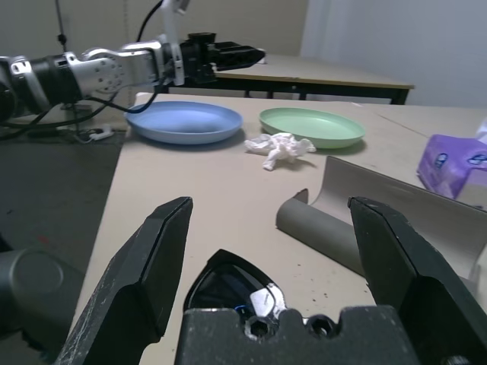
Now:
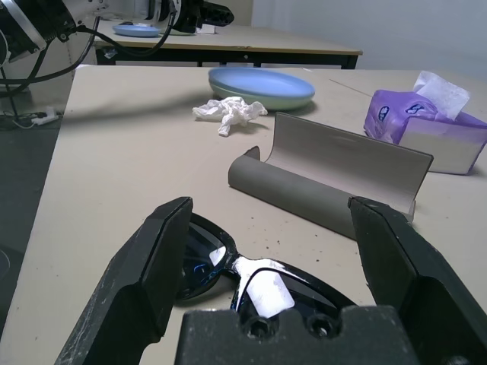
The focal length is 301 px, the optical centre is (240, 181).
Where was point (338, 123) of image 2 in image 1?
[389, 165]
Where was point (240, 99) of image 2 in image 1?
[290, 136]
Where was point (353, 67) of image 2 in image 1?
[403, 102]
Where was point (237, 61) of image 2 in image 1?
[284, 91]
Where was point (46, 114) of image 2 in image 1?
[102, 130]
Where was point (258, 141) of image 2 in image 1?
[306, 181]
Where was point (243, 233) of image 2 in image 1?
[288, 281]
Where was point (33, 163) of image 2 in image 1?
[87, 175]
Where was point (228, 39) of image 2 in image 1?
[277, 70]
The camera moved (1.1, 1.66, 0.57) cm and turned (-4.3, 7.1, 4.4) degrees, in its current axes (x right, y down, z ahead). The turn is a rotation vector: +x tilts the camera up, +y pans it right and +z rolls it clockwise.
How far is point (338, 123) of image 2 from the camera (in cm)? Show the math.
Match in image 1: (389, 165)
Lens distortion: small
Without the rotation = (389, 165) rotated by (4.3, -7.1, -4.4) degrees = (344, 134)
Parallax in y = 134 − 123 = 11 px
Pixels from centre = 134 − 181 = -47 px
Depth = (focal length × move down − pixels from centre × move ahead) ÷ parallax = (301 × 1.66 − (-47) × 0.57) ÷ 11 = (499.66 − (-26.79)) ÷ 11 = 526.45 ÷ 11 = 47.9 cm
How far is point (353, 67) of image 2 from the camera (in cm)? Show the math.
Match in image 1: (403, 102)
Lens distortion: small
Without the rotation = (403, 102) rotated by (4.3, -7.1, -4.4) degrees = (354, 72)
Parallax in y = 72 − 67 = 5 px, too small to triangulate
Depth by eye ≈ 148.8 cm
